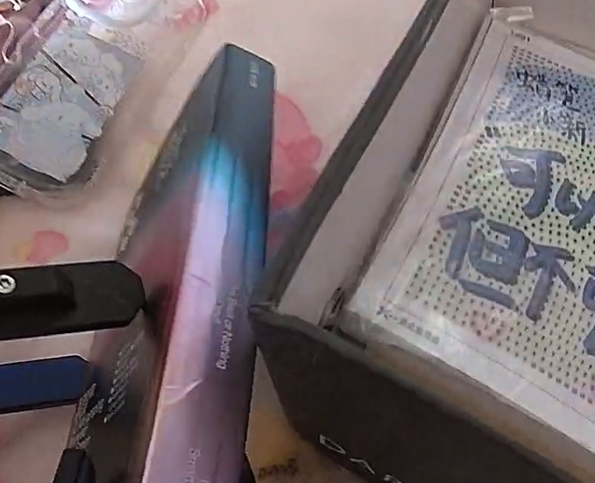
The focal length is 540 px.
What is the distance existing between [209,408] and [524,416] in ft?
0.32

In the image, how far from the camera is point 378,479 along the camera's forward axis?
168mm

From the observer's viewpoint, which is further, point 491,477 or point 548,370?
point 548,370

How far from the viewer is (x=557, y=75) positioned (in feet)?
0.71

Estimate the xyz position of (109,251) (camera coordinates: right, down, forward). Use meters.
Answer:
(-0.080, 0.003, 0.223)

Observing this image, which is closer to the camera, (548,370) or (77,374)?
(548,370)

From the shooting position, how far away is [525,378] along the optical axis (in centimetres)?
15.6

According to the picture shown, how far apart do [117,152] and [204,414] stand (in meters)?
0.17

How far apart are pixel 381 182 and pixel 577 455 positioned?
0.10 metres

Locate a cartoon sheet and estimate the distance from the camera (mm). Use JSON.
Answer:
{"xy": [581, 268], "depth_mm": 172}

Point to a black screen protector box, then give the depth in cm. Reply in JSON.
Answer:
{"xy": [184, 391], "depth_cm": 11.5}

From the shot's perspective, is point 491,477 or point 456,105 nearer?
point 491,477

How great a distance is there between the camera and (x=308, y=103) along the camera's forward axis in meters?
0.25

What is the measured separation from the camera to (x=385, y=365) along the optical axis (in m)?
0.09

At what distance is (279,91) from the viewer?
25.6 centimetres

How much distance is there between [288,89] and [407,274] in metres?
0.12

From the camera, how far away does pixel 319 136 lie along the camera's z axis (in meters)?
0.24

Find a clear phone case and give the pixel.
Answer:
(71, 95)

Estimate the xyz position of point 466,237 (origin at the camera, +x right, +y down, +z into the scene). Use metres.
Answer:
(0.059, -0.003, 0.181)

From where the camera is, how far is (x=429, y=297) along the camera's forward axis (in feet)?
0.56

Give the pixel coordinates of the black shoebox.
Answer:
(386,435)
